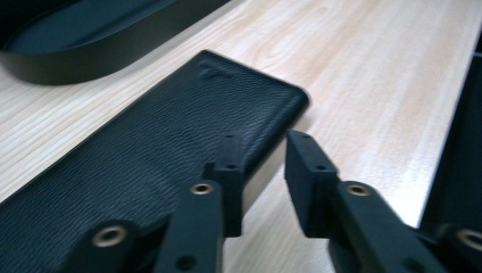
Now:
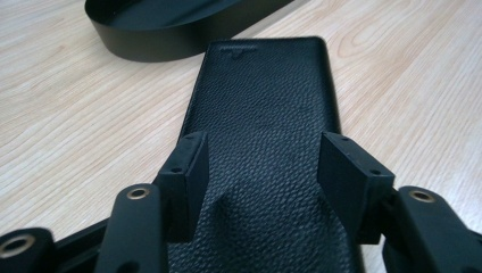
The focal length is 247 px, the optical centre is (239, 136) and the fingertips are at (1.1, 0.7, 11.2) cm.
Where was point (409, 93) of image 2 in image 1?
[316, 106]
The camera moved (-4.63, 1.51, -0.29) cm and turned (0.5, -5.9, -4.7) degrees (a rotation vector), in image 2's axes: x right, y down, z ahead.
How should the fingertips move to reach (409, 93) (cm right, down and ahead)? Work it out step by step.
Match in image 1: (316, 106)
Lens distortion: small
Without the rotation = (316, 106) rotated by (-0.5, 5.9, 4.7) degrees = (347, 115)
Parallax in x = 347 - 409 = -62 px
Pixels from centre = 347 - 239 = 108 px
Depth = (focal length * move right - pixels from centre * move ahead) / parallax = (247 * (-4.63) - 108 * (-0.29)) / (-62) = (-1143.61 - (-31.32)) / (-62) = -1112.29 / (-62) = 17.9 cm
Right of the camera: about 12.5 cm
Down from the camera: about -3.1 cm
Offset = (right, down, depth) - fingertips = (12.5, -3.1, 17.9) - (1.1, 0.7, 11.2) = (11.4, -3.8, 6.7) cm
Between the fingers? no
